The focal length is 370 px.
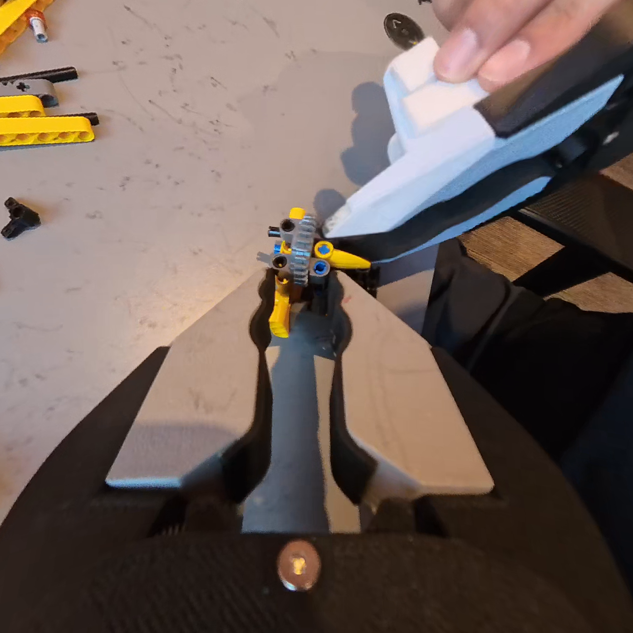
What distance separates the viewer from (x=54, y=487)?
0.203 ft

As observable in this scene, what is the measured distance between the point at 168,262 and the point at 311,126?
12.2cm

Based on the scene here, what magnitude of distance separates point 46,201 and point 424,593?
194 mm

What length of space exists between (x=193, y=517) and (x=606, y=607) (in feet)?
0.195

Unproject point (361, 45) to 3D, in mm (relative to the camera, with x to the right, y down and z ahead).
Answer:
(30, -188, 252)

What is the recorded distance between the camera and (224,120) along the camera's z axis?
0.656ft

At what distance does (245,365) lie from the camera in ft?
0.290

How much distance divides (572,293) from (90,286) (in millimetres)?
1502

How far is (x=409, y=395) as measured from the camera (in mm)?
82

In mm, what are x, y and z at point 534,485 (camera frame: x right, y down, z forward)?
(38, 29, 65)

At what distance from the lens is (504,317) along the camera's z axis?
334 millimetres

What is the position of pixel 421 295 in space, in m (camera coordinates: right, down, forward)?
(0.061, -0.013, 0.218)

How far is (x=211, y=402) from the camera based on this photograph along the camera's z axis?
0.078m

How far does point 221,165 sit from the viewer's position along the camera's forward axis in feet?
0.631

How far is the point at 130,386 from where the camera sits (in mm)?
81

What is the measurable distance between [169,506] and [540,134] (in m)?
0.149

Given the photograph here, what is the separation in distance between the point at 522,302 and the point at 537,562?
1.112ft

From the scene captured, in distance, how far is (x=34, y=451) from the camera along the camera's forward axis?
13.6 centimetres
